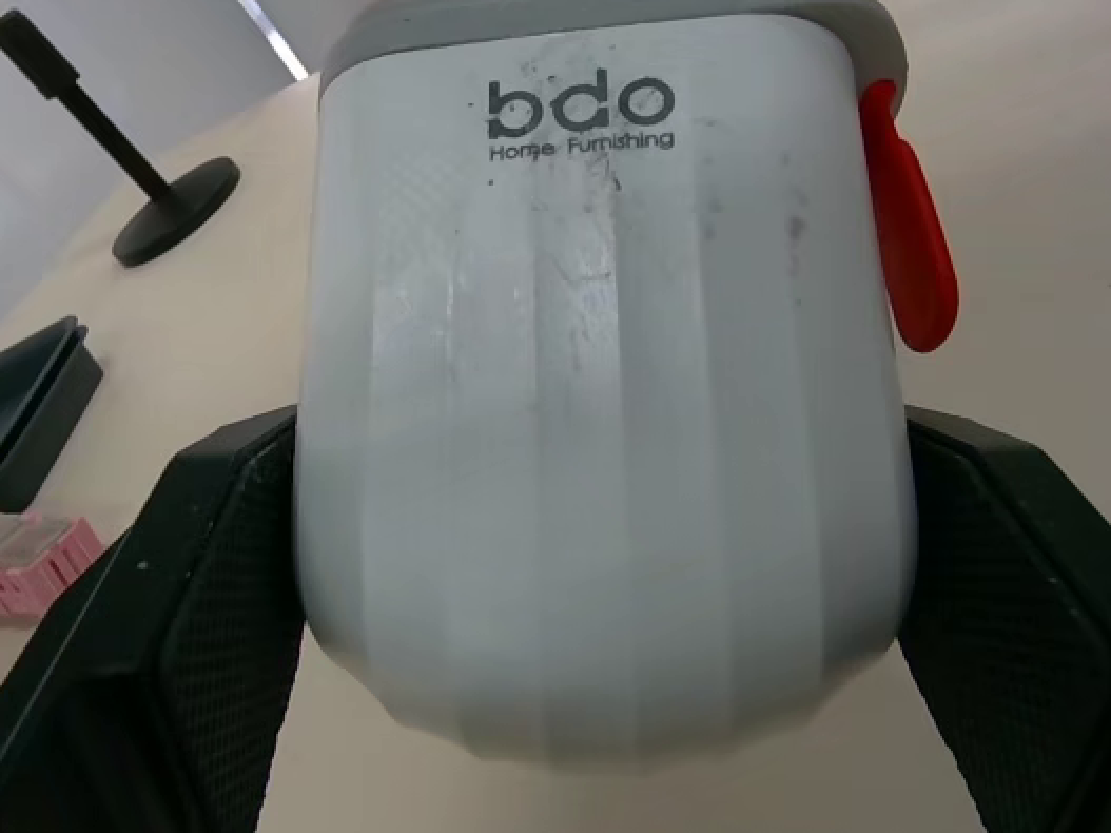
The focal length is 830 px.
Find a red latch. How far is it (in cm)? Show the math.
Position in the image: (915, 256)
Opposite edges: (881, 81), (934, 348)
Size in pixels = √((934 − 881)² + (348 − 81)²) = 272 px
True size ≈ 3.2 cm
Depth = focal length × true size ÷ size in pixels = 830 × 3.2 ÷ 272 = 9.8 cm
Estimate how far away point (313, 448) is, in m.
0.08
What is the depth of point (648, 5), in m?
0.09
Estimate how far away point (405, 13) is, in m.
0.10
